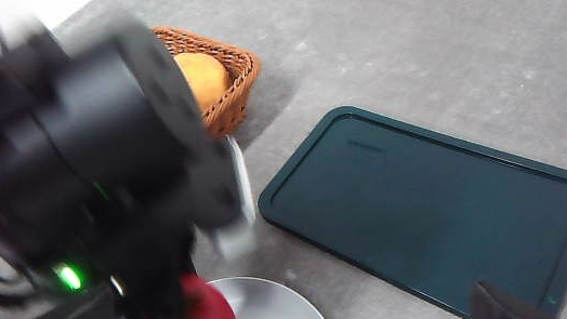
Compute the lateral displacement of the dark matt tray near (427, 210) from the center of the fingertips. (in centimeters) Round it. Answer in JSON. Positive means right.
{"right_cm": 12}
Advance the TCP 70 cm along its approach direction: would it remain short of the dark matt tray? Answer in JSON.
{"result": false}
